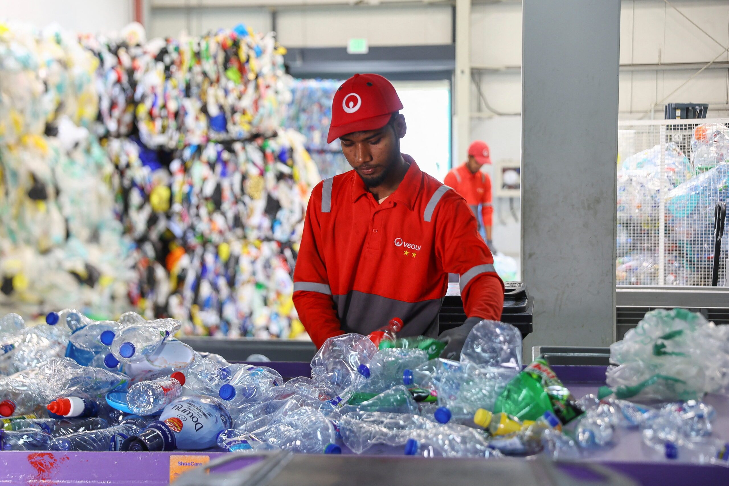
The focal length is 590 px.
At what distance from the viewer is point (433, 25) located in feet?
32.0

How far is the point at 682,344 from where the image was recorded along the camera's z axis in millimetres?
1438

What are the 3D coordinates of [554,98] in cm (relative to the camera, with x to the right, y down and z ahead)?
(97, -74, 304)

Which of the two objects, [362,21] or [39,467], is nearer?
[39,467]

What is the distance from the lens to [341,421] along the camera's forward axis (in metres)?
1.36

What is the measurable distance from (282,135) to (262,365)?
3065mm

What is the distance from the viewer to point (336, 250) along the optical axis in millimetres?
2420

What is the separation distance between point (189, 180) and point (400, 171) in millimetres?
2706

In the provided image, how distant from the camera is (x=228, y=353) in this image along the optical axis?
148 inches

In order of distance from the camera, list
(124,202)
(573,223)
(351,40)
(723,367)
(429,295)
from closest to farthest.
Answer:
(723,367)
(429,295)
(573,223)
(124,202)
(351,40)

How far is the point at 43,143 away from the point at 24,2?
283 centimetres

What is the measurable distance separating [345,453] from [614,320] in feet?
7.27

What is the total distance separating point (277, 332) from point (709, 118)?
3.40 m

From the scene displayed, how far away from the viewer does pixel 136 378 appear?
1.62 m

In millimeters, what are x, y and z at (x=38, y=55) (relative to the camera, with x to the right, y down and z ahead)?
(-2286, -1317, 4172)

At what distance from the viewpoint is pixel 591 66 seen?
3.00 meters

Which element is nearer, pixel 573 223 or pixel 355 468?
pixel 355 468

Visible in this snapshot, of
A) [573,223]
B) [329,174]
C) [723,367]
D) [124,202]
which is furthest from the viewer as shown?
[329,174]

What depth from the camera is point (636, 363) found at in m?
1.50

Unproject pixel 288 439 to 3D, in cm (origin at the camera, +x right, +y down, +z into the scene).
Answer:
(-17, 44, 132)

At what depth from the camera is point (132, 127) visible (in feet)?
15.3

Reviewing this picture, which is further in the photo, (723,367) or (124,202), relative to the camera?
(124,202)

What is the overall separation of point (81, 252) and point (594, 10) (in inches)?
150
